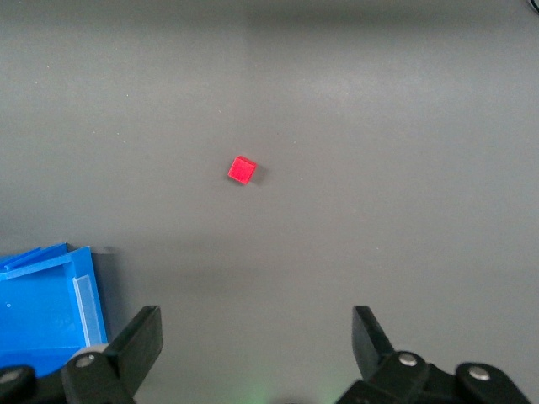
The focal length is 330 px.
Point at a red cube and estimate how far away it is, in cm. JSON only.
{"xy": [242, 170], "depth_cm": 57.0}
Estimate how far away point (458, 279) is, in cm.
61.3
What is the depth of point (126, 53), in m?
0.564
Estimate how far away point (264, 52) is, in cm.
55.4
